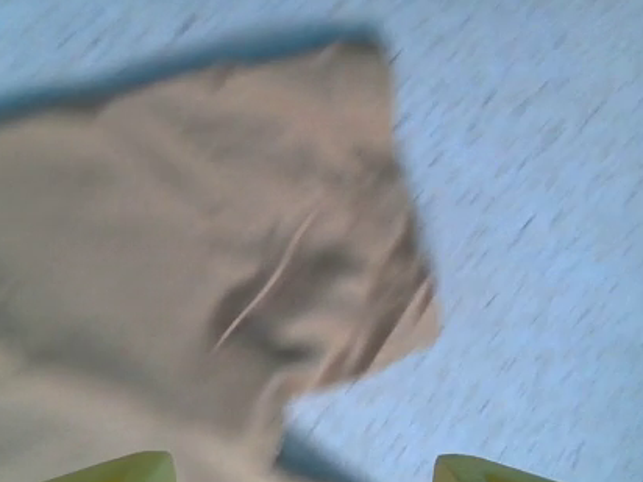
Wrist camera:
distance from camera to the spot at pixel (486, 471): 8 cm
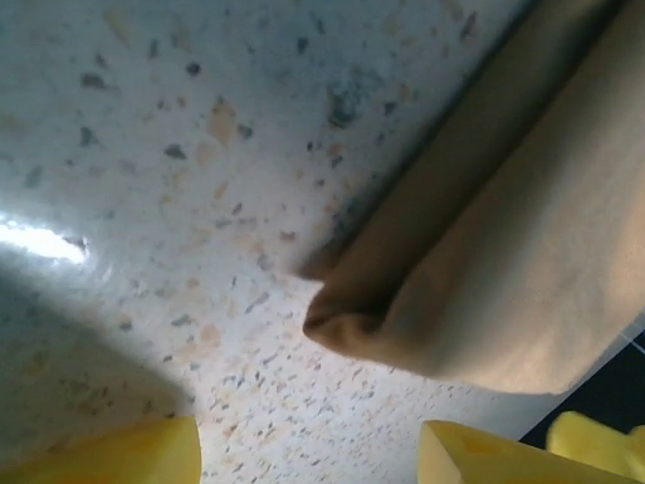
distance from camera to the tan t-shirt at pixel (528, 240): 8 cm
